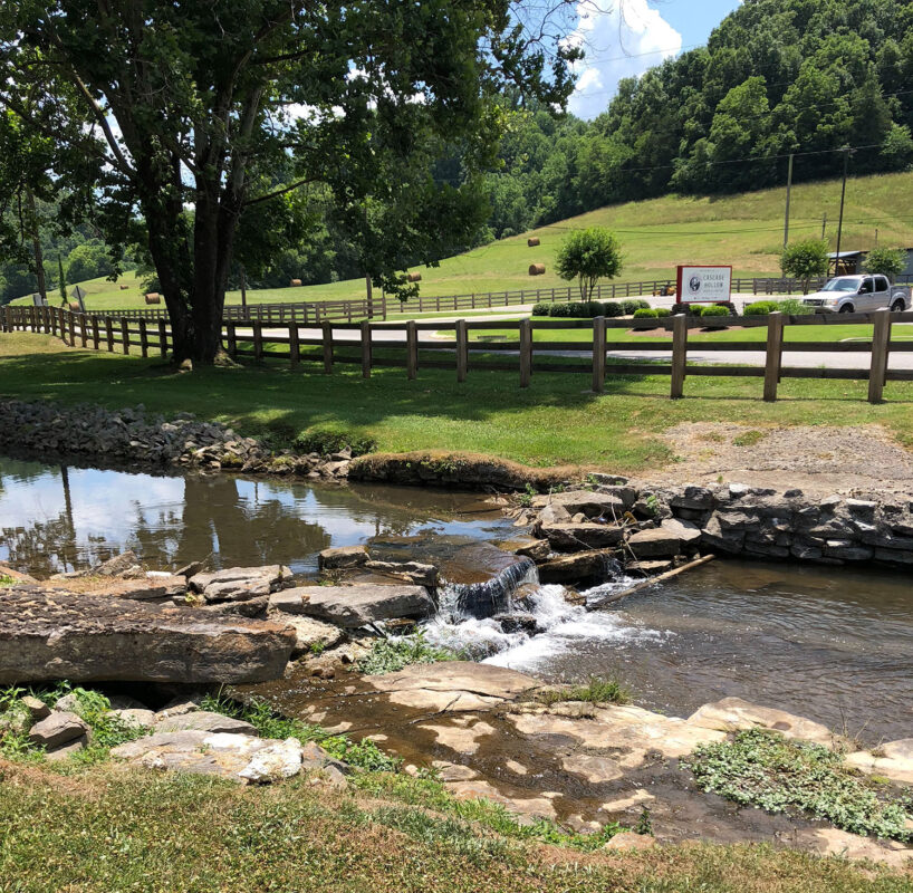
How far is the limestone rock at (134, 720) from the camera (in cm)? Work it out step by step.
Endpoints: (109, 715), (155, 717)
True size ≈ 28.3 cm
Size in pixels = √((155 - 109)² + (717 - 715)²) = 46 px
Focal length ≈ 800 px
Depth = focal length × true size / size in pixels = 800 × 28.3 / 46 = 492.2 cm
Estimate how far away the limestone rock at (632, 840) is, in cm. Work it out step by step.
Endpoints: (603, 845), (656, 842)
True size ≈ 24.9 cm
Size in pixels = √((656 - 603)² + (845 - 842)²) = 53 px
Depth = focal length × true size / size in pixels = 800 × 24.9 / 53 = 375.8 cm
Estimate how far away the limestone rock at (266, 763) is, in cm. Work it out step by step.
Endpoints: (238, 772), (302, 763)
True size ≈ 32.4 cm
Size in pixels = √((302 - 238)² + (772 - 763)²) = 65 px
Depth = focal length × true size / size in pixels = 800 × 32.4 / 65 = 398.8 cm
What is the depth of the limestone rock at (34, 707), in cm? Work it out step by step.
Endpoints: (28, 696), (41, 720)
True size ≈ 16.0 cm
Size in pixels = √((41 - 28)² + (720 - 696)²) = 27 px
Depth = focal length × true size / size in pixels = 800 × 16.0 / 27 = 474.1 cm
